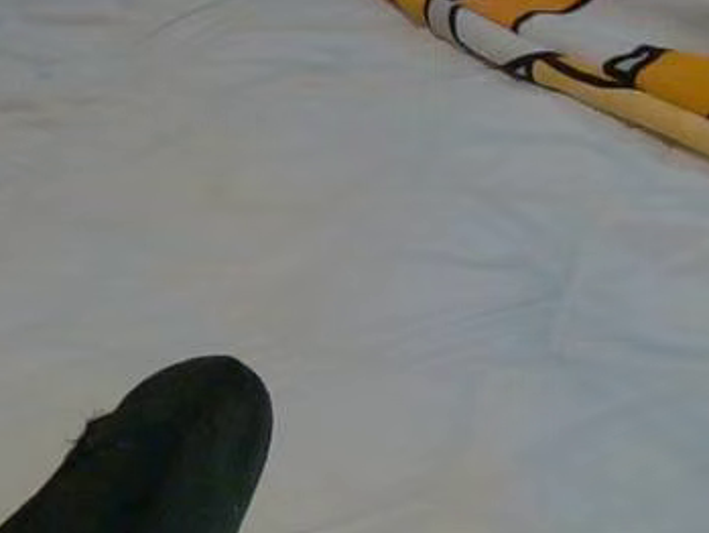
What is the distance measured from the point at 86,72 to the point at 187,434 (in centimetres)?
56.6

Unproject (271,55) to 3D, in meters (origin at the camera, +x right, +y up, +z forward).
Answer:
(-0.051, 0.134, 0.554)

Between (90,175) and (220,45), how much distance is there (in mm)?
140

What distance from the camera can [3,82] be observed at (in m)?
0.62

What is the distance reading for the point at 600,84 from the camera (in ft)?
1.37

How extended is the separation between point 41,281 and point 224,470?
1.240 feet

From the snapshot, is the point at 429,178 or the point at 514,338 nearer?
the point at 514,338

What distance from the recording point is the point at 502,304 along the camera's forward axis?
345mm

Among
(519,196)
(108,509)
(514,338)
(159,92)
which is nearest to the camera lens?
(108,509)

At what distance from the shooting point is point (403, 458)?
0.988 ft

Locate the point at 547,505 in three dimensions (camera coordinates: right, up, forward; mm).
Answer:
(67, -83, 273)

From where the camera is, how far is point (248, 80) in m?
0.54

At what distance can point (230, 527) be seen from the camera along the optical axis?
0.09m

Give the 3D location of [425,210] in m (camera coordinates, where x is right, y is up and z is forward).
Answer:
(0.035, 0.026, 0.402)

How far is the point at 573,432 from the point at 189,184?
0.27 metres

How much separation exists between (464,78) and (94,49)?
11.41 inches

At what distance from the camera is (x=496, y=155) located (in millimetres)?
419

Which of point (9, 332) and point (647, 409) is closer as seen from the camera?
point (647, 409)

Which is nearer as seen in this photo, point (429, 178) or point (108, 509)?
point (108, 509)

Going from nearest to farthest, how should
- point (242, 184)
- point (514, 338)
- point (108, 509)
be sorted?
point (108, 509) → point (514, 338) → point (242, 184)

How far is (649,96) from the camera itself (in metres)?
0.40

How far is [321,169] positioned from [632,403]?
21.9 cm

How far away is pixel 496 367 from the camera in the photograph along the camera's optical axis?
32.1 cm
